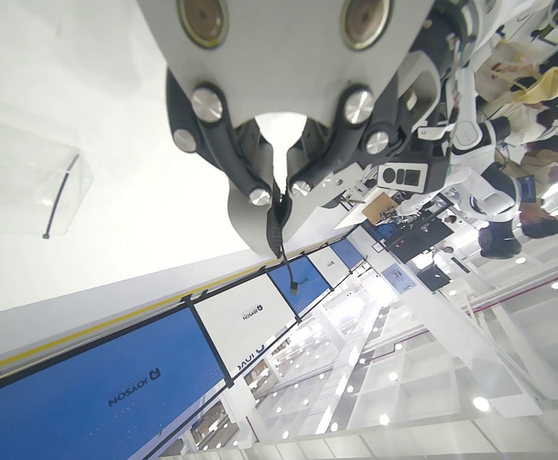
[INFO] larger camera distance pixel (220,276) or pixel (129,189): pixel (220,276)
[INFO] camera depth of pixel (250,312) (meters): 2.77
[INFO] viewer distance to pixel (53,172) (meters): 0.21
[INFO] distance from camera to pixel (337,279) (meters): 4.52
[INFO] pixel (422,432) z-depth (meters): 3.68
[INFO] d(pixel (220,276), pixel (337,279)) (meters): 2.93
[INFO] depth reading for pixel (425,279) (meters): 4.74
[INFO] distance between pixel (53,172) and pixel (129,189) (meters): 0.07
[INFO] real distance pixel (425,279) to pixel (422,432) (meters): 3.03
